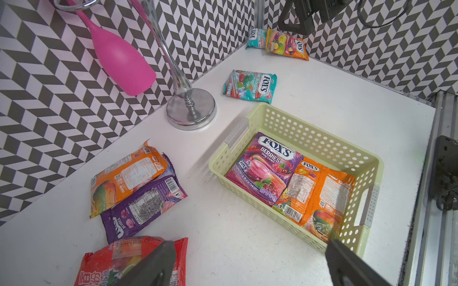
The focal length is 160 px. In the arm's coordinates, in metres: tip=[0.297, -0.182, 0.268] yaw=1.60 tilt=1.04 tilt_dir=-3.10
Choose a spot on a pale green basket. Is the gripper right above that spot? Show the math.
Pale green basket: pixel (315, 143)
Going straight down, the gripper lands at: (246, 255)
Gap right in the picture ≈ 0.168 m
Gap up in the picture ≈ 0.210 m
Picture right, in the arm's axes = (cos(yaw), sin(yaw)) = (cos(1.60), sin(1.60)) = (-0.029, 1.000)
Picture up, in the arm's axes = (-sin(yaw), cos(yaw)) = (-1.000, -0.029)
Move = gap right × picture right + gap up × picture up = 0.168 × (-0.029, 1.000) + 0.210 × (-1.000, -0.029) = (-0.215, 0.162) m
Target = tip + move = (0.297, -0.182) + (-0.215, 0.162) = (0.082, -0.020) m
Length of the move = √((-0.215)² + 0.162²) = 0.269 m
Lined up (within 0.02 m)? 0.269 ≥ 0.02, so no
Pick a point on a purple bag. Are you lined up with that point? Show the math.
Purple bag: pixel (124, 219)
Going straight down, the gripper lands at: (246, 255)
Gap right in the picture ≈ -0.247 m
Gap up in the picture ≈ 0.059 m
Picture right, in the arm's axes = (cos(yaw), sin(yaw)) = (cos(1.60), sin(1.60)) = (-0.029, 1.000)
Picture up, in the arm's axes = (-sin(yaw), cos(yaw)) = (-1.000, -0.029)
Move = gap right × picture right + gap up × picture up = -0.247 × (-0.029, 1.000) + 0.059 × (-1.000, -0.029) = (-0.052, -0.249) m
Target = tip + move = (0.297, -0.182) + (-0.052, -0.249) = (0.245, -0.431) m
Length of the move = √((-0.052)² + (-0.249)²) = 0.254 m
Lined up (within 0.02 m)? 0.254 ≥ 0.02, so no
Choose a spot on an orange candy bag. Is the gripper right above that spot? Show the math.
Orange candy bag: pixel (142, 166)
Going straight down, the gripper lands at: (246, 255)
Gap right in the picture ≈ -0.226 m
Gap up in the picture ≈ 0.159 m
Picture right, in the arm's axes = (cos(yaw), sin(yaw)) = (cos(1.60), sin(1.60)) = (-0.029, 1.000)
Picture up, in the arm's axes = (-sin(yaw), cos(yaw)) = (-1.000, -0.029)
Move = gap right × picture right + gap up × picture up = -0.226 × (-0.029, 1.000) + 0.159 × (-1.000, -0.029) = (-0.152, -0.231) m
Target = tip + move = (0.297, -0.182) + (-0.152, -0.231) = (0.145, -0.413) m
Length of the move = √((-0.152)² + (-0.231)²) = 0.277 m
Lined up (within 0.02 m)? 0.277 ≥ 0.02, so no
